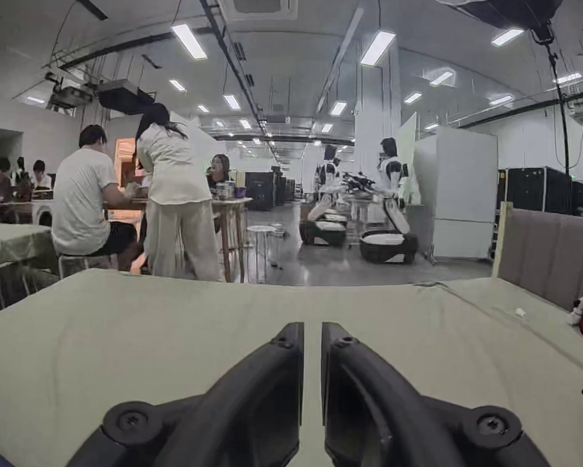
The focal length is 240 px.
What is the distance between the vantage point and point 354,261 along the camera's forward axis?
2.866 meters

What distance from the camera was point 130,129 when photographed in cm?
552.3

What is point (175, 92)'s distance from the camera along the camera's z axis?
595.3 centimetres

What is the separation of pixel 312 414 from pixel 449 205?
310.2cm

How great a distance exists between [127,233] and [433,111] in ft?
24.961

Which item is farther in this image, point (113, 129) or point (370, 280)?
point (113, 129)

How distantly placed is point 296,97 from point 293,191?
124.00 inches

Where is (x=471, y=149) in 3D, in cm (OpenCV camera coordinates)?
(228.4, -105.0, 242.9)

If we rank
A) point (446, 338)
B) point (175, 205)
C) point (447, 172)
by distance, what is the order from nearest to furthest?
point (446, 338) → point (175, 205) → point (447, 172)

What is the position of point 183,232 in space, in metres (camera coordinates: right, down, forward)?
(-0.654, 0.000, 1.403)

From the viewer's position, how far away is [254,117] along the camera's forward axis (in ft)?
23.884

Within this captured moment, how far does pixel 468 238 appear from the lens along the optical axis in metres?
2.677

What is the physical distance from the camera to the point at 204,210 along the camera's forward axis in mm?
1409

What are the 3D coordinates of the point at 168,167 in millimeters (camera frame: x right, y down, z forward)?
(-712, -367, 1266)

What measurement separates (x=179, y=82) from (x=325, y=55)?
4.237 meters

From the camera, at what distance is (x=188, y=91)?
6.184 metres

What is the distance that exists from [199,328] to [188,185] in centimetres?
95.8

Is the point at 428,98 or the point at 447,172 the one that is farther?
the point at 428,98

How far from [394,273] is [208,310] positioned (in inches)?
86.56

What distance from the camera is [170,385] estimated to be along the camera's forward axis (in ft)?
1.235

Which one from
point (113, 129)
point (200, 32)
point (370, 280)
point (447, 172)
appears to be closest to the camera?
point (370, 280)

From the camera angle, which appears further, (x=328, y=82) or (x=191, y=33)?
(x=328, y=82)

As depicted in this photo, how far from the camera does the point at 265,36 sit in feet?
15.471
